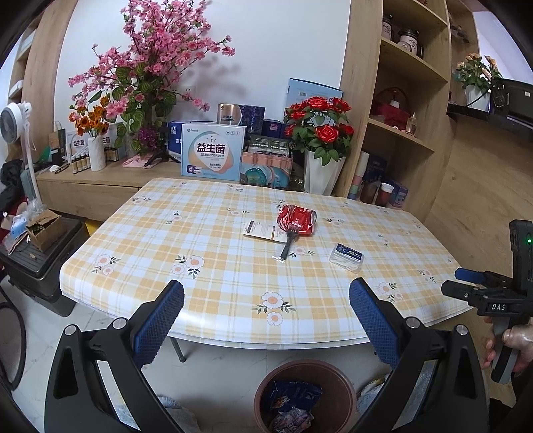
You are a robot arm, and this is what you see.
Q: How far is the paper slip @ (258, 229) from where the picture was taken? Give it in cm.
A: 51.3
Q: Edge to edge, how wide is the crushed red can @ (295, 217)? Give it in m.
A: 0.097
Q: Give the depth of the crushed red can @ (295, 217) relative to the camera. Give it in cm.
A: 55.8
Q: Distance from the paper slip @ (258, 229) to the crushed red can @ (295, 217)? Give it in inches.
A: 4.5
